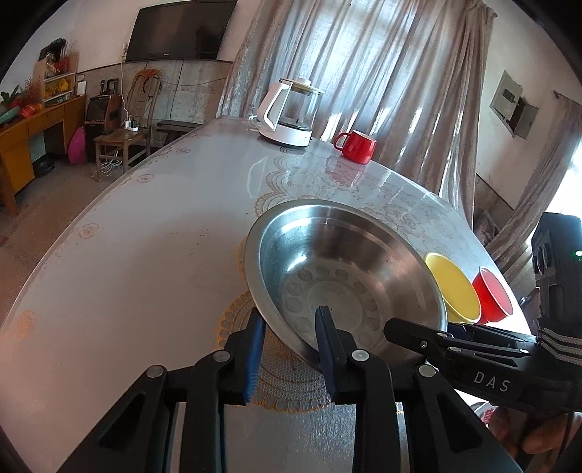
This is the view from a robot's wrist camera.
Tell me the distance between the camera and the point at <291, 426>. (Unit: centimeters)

Around 11.4 cm.

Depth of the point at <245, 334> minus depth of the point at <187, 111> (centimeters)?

Around -140.6 cm.

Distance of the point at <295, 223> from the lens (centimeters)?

Around 19.0 cm.

